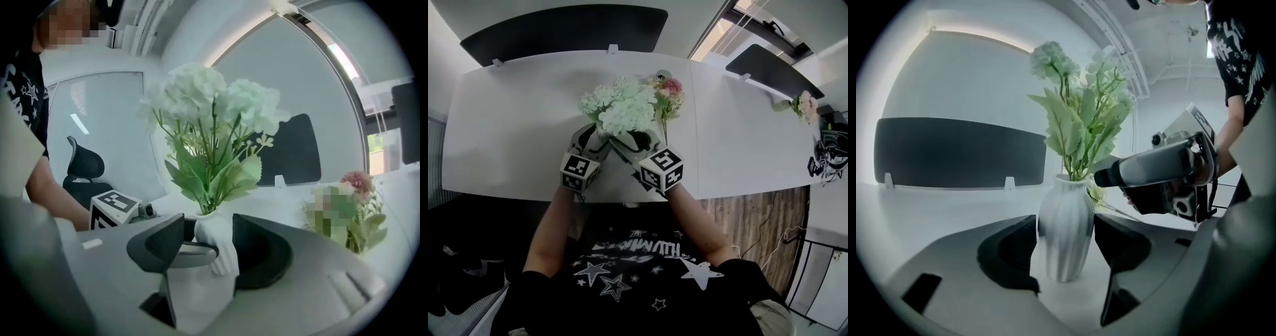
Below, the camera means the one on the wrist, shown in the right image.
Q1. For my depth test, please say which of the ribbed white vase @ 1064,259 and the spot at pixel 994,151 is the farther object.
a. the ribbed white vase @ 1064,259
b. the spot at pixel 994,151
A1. b

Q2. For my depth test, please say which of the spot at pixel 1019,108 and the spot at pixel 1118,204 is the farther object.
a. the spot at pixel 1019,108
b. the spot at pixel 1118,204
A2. a

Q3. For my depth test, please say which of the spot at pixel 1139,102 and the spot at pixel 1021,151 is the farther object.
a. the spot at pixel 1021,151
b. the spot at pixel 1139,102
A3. b

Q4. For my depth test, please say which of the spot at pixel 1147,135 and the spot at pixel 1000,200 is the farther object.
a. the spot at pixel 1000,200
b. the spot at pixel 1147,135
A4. b

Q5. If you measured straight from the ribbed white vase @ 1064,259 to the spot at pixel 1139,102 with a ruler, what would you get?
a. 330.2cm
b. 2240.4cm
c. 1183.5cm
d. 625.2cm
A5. a

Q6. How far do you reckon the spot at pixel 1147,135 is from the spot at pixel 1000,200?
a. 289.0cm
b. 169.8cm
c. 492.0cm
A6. a

